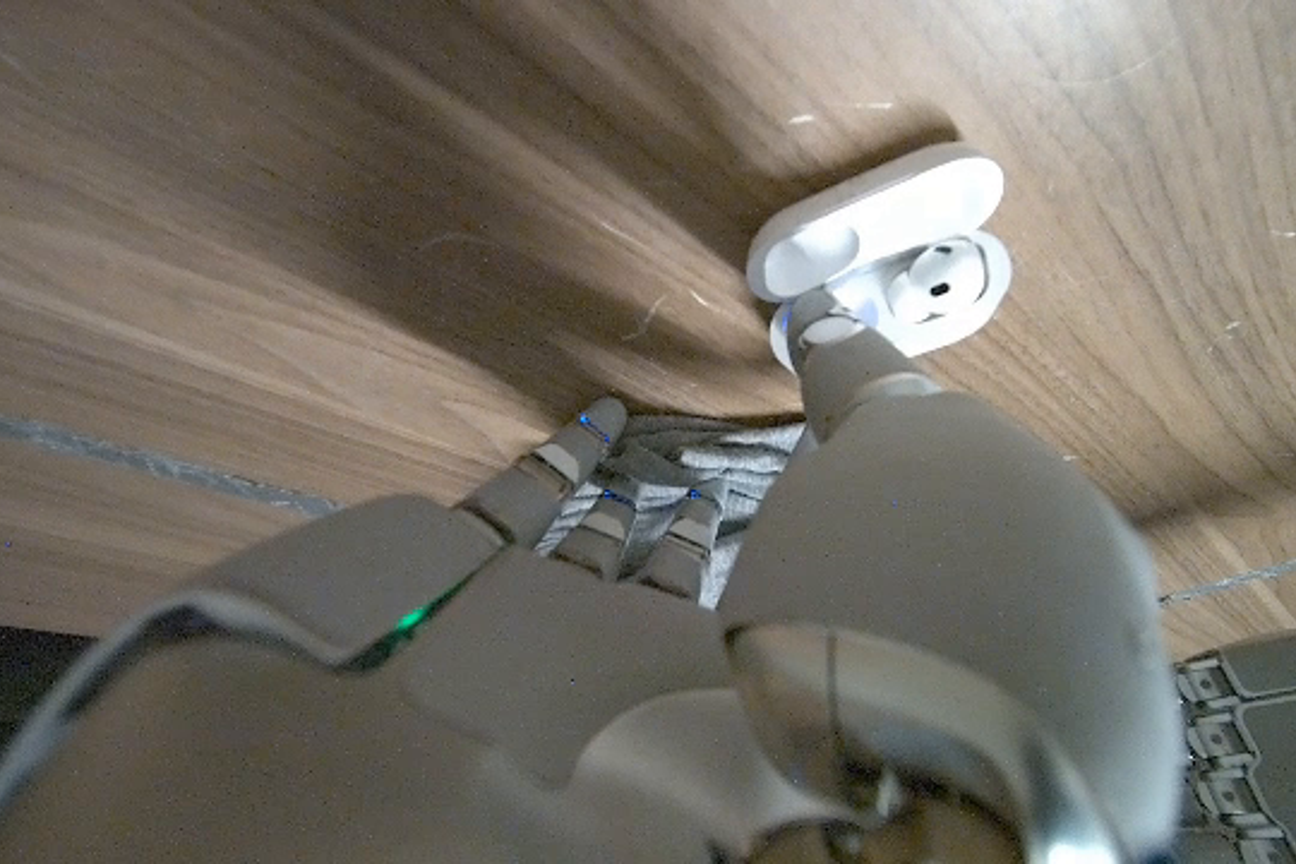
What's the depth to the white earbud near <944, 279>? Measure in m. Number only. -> 0.13
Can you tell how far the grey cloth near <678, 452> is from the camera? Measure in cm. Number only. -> 18
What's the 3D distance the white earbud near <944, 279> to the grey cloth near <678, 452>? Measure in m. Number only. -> 0.09
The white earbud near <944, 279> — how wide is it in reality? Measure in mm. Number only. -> 17
